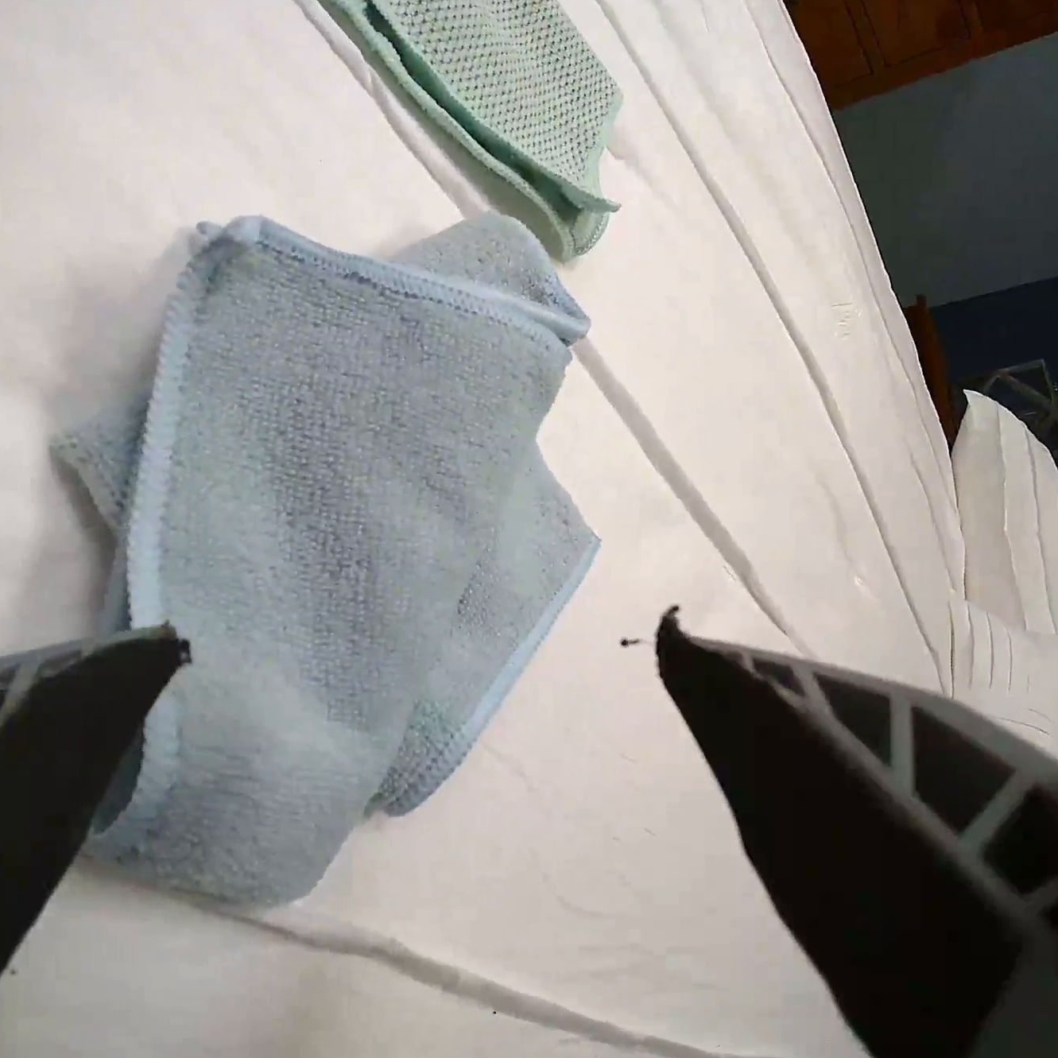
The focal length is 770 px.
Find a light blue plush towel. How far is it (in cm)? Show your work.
Pixel: (329, 492)
Edge pixels: (315, 244), (339, 846)
Span in pixels = sqrt((339 - 315)^2 + (846 - 244)^2) = 602 px
Physical span ≈ 12.6 cm
Depth = focal length * physical span / span in pixels = 770 * 12.6 / 602 = 16.1 cm
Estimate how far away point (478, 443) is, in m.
0.183
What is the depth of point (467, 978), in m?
0.186
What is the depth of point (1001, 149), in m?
2.052
